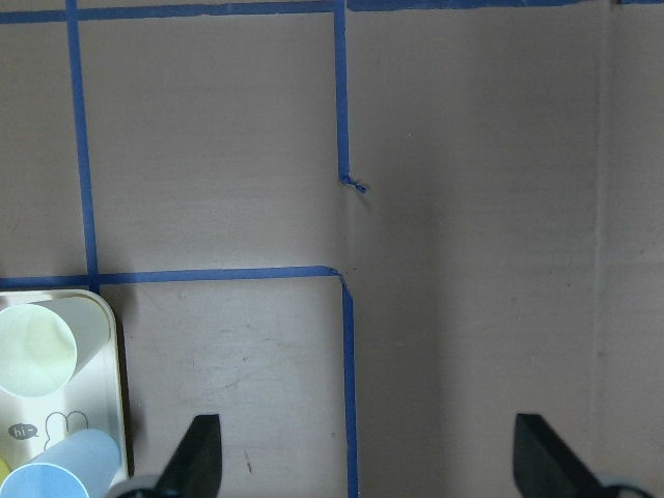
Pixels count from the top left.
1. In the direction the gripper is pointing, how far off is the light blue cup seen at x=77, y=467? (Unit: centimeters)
Approximately 22 centimeters
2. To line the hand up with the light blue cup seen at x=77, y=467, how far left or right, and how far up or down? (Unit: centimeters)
Left: 23 centimeters, down: 15 centimeters
